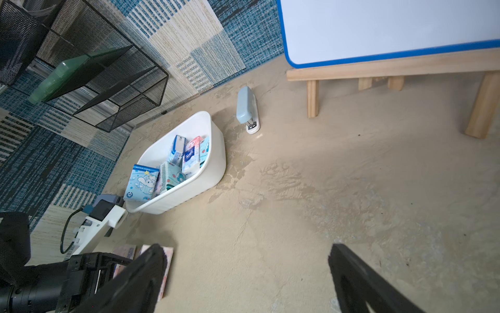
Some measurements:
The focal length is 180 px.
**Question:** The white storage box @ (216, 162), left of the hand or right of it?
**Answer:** left

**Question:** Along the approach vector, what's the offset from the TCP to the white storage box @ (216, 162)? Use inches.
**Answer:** 9.0

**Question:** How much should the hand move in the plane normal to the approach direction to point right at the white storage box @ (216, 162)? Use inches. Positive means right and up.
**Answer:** (-2.3, -2.8)

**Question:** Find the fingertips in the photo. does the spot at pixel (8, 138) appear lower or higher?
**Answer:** higher

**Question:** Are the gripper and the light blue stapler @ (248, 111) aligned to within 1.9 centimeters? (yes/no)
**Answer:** yes

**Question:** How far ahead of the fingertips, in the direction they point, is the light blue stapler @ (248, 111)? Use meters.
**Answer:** 0.269

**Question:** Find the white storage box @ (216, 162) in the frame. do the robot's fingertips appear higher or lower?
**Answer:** lower

